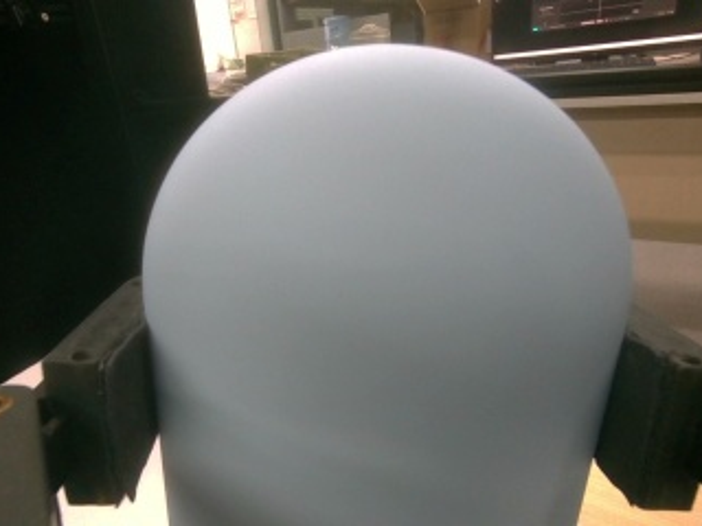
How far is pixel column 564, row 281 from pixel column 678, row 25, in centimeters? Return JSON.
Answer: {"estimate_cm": 176}
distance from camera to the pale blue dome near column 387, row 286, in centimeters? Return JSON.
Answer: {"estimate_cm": 6}
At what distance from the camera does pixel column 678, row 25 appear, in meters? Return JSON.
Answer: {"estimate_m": 1.43}
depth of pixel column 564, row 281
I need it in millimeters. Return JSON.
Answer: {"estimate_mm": 68}
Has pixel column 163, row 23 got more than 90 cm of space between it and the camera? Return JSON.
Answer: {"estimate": true}
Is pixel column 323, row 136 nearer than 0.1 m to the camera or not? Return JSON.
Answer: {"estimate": true}
